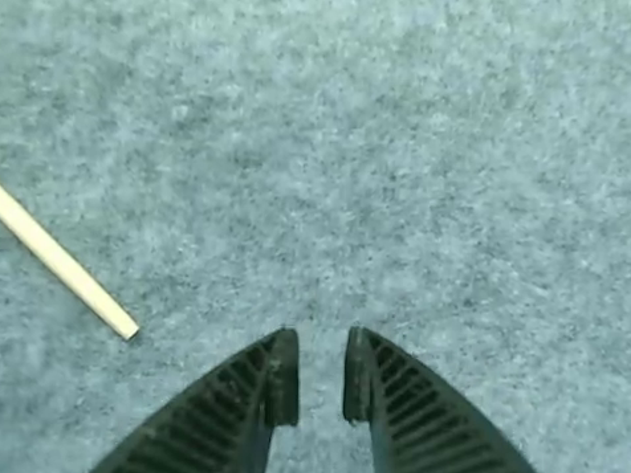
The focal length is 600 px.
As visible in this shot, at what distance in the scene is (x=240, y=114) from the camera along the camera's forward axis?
15.6 centimetres

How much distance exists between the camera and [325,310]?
158mm

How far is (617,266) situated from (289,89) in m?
0.10

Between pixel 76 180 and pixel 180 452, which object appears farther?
pixel 76 180

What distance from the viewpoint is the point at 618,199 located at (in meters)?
0.16

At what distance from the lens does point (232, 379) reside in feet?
0.36

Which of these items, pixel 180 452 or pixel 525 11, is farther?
pixel 525 11

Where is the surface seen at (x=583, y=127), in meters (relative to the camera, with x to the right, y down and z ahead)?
(0.073, -0.030, 0.160)

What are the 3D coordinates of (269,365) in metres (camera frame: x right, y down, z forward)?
(-0.009, 0.025, 0.115)

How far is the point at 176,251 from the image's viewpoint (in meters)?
0.16

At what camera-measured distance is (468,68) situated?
6.22 inches

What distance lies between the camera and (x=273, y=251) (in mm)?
157

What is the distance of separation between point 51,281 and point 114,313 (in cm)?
1.8

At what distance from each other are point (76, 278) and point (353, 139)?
0.08 meters

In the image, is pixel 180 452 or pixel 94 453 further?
pixel 94 453

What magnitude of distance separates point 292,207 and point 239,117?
27 mm

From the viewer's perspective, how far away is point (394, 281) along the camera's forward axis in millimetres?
158

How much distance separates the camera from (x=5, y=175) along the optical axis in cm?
15.4

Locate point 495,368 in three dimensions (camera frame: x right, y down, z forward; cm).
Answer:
(4.9, 3.6, 16.0)

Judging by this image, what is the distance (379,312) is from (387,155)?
0.04 m

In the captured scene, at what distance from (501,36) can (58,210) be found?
0.12 meters
